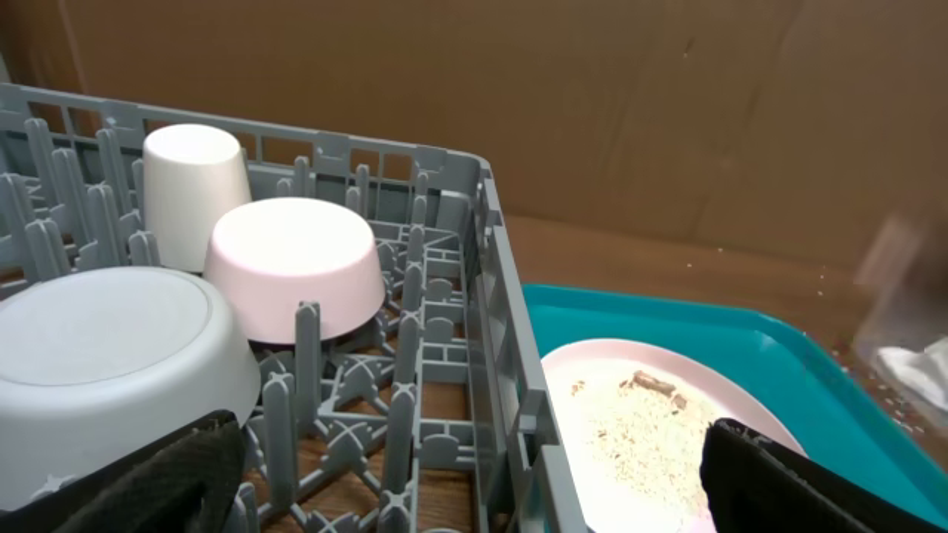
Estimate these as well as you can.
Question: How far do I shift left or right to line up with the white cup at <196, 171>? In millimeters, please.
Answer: left by 177

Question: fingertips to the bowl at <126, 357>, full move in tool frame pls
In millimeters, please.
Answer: left by 144, then down by 48, then forward by 90

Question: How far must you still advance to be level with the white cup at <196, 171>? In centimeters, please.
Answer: 22.8

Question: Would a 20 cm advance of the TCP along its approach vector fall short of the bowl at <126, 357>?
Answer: No

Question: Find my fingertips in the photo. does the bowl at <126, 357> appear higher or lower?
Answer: Higher

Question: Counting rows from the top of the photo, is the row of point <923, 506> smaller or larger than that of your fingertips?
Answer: Larger

